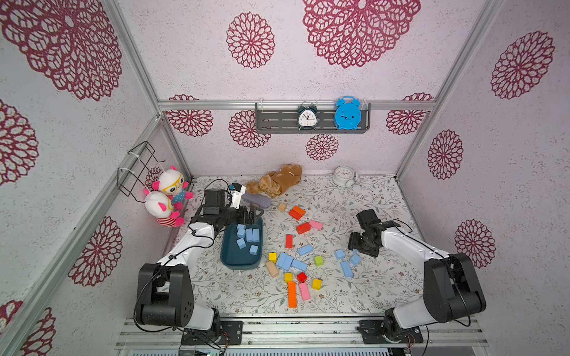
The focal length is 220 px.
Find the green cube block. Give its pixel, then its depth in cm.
(318, 260), 90.4 cm
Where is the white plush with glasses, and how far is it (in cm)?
(172, 182), 94.5 cm
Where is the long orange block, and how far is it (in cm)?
(292, 286), 85.8 cm
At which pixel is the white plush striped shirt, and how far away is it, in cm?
(158, 205), 84.3 cm
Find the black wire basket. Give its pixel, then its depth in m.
(137, 163), 0.801 m
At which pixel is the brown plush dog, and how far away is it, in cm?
(273, 184), 105.9 cm
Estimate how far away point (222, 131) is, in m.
1.065
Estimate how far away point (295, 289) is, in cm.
85.2
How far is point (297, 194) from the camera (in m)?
1.166
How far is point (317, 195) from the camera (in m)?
1.159
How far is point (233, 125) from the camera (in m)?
1.047
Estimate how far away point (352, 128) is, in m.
0.919
